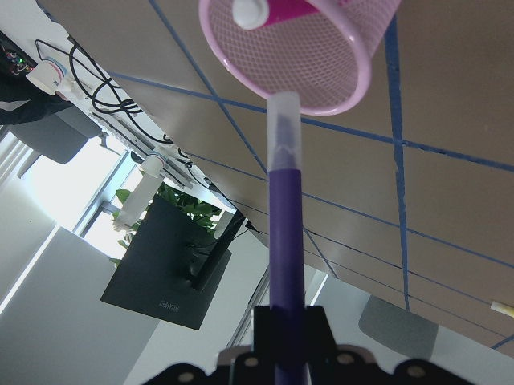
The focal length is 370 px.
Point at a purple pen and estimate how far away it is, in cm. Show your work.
Pixel: (284, 131)
Edge pixels: (270, 239), (302, 238)
Size in pixels = sqrt((302 - 270)^2 + (239 - 238)^2) = 32 px
Real size: about 1.4 cm
Depth = focal length * real size / size in pixels = 370 * 1.4 / 32 = 16.2 cm
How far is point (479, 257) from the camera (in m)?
0.53
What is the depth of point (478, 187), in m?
0.38
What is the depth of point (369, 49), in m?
0.17
